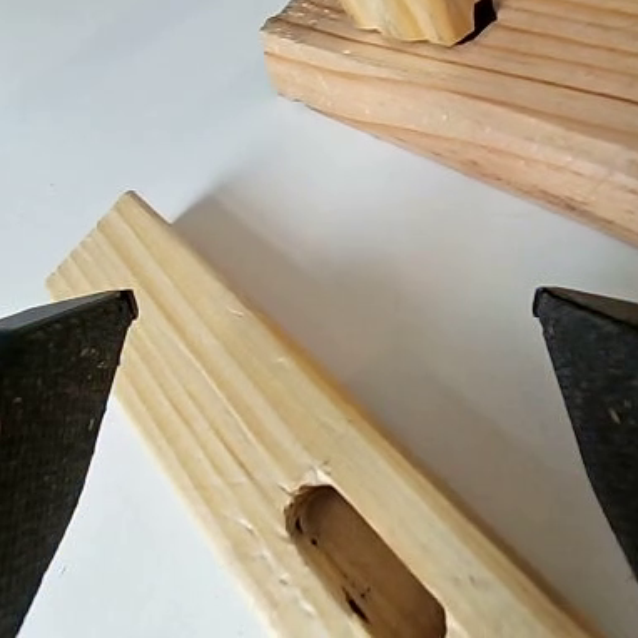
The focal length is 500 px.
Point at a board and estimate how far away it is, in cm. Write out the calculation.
Pixel: (343, 541)
Edges: (220, 553), (359, 411)
Span in pixels = sqrt((359 - 220)**2 + (553 - 411)**2) = 199 px
Actual span ~ 3.5 cm
Distance from the camera = focal length * actual span / span in pixels = 500 * 3.5 / 199 = 8.8 cm
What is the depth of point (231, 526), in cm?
9.2
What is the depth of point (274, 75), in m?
0.181
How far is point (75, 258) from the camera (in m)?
0.143
